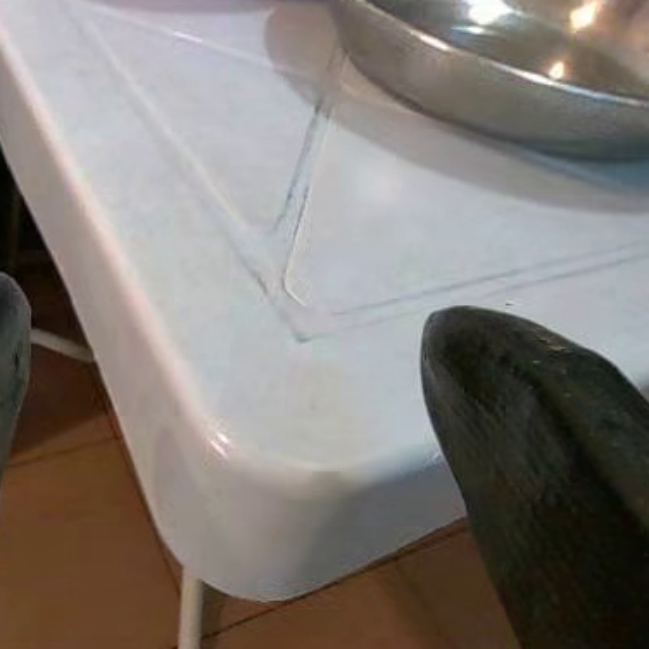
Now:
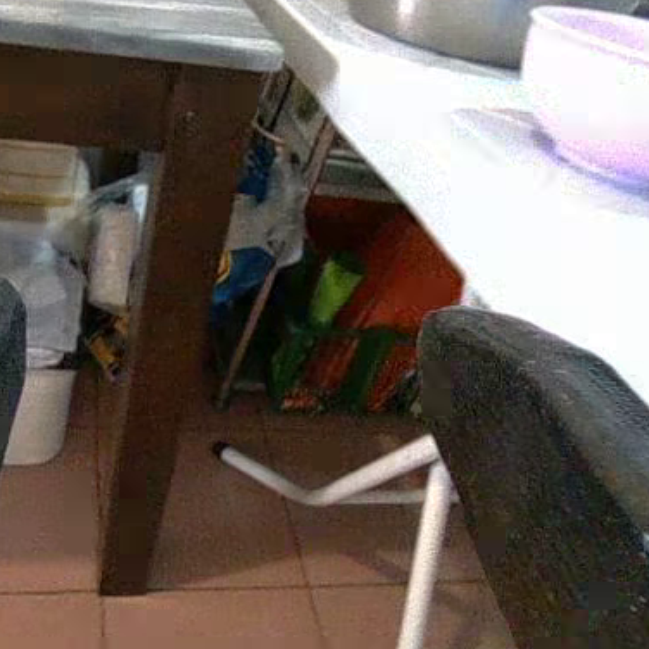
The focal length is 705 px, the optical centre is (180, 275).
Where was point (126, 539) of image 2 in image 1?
out of view
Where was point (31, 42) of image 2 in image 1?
out of view
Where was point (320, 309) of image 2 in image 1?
hidden
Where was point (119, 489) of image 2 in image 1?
out of view
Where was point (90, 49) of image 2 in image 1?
out of view
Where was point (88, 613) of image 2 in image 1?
out of view
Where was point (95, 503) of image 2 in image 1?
out of view
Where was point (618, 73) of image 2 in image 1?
out of view
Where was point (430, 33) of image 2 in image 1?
out of view
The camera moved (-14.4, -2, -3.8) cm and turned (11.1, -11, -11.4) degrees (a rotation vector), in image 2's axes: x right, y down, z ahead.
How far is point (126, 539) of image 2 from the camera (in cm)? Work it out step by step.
In image 1: out of view, so can't triangulate
Depth ≈ 82.9 cm
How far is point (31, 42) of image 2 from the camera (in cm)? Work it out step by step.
In image 1: out of view, so can't triangulate
Depth ≈ 45.0 cm
